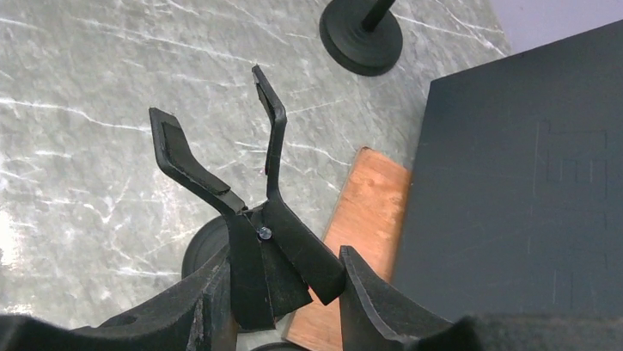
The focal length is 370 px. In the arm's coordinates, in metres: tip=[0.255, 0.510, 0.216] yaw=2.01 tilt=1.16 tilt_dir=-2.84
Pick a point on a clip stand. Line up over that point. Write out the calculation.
Clip stand: pixel (362, 36)
Where the gripper would land: (292, 251)
Error right in the image ~ 0.137 m
Error up in the image ~ 0.291 m
Image right, in the arm's axes = (cos(yaw), sin(yaw)) = (cos(2.01), sin(2.01)) = (-0.425, 0.905)
Image up, in the arm's axes = (-sin(yaw), cos(yaw)) = (-0.905, -0.425)
Move = error right * image right + error up * image up = 0.137 * (-0.425, 0.905) + 0.291 * (-0.905, -0.425) = (-0.322, 0.000) m
New position = tip + move = (0.255, 0.510) + (-0.322, 0.000) = (-0.067, 0.510) m
Length of the move = sqrt((-0.322)**2 + 0.000**2) = 0.322 m
Lined up before the move (within 0.02 m)? 0.322 >= 0.02, so no
